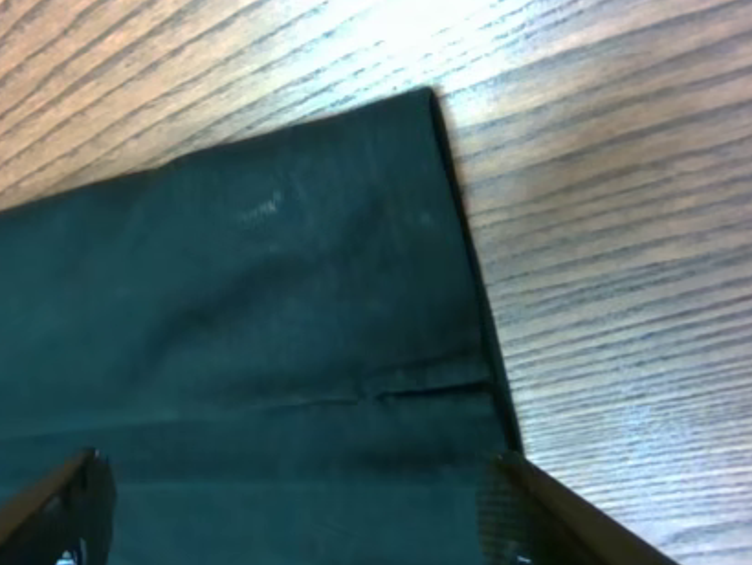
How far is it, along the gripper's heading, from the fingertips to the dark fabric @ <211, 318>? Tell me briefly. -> It's 12.7 cm.
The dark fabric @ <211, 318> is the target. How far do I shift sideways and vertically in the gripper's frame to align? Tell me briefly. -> Go 3.2 cm left and 4.3 cm down.
